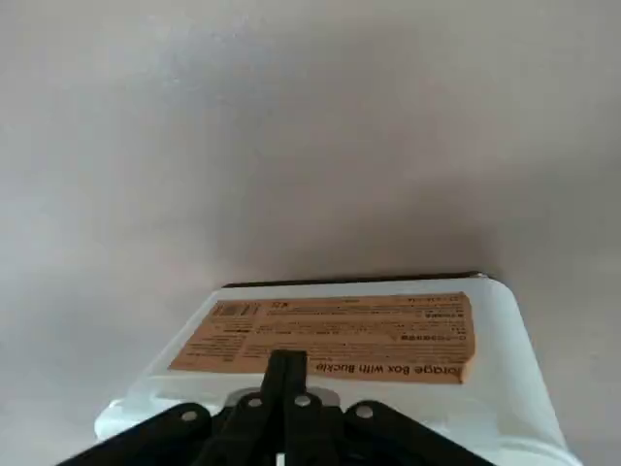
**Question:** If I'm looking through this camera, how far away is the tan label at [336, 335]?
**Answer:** approximately 7.6 inches

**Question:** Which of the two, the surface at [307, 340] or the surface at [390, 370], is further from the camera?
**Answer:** the surface at [307, 340]

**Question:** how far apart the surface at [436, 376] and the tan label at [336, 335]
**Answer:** approximately 2.2 inches

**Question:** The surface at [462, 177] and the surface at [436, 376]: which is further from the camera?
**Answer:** the surface at [462, 177]

